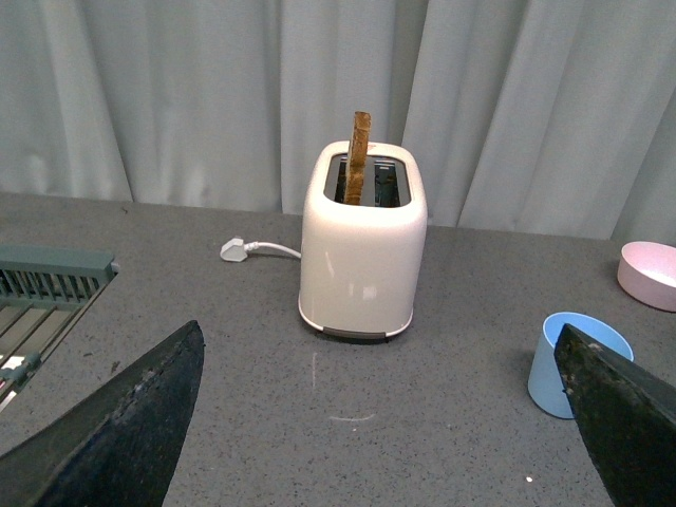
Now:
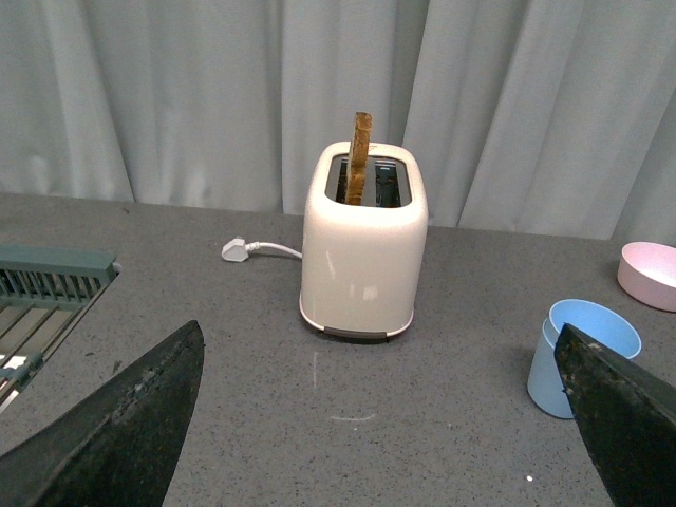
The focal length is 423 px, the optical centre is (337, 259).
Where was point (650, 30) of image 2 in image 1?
[650, 29]
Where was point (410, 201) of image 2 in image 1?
[409, 200]
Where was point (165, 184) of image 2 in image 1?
[164, 183]
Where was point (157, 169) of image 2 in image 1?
[156, 169]
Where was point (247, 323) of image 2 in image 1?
[246, 323]
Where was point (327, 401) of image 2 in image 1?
[326, 402]
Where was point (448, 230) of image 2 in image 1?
[447, 230]
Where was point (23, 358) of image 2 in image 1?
[21, 358]
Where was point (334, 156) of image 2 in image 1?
[333, 156]
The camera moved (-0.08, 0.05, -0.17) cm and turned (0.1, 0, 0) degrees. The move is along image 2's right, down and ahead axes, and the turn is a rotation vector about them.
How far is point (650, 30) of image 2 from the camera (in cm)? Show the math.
In image 1: (650, 29)
Lens distortion: small
With the camera's turn undone = (650, 29) rotated by (-0.1, 0, 0) degrees = (650, 30)
Parallax in x = 650 - 650 = 0 px, too small to triangulate
Depth ≈ 54.4 cm
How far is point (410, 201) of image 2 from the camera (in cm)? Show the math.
In image 1: (409, 200)
Lens distortion: small
With the camera's turn undone = (409, 200) rotated by (-0.1, 0, 0) degrees = (409, 201)
Parallax in x = 409 - 410 = -1 px, too small to triangulate
Depth ≈ 43.2 cm
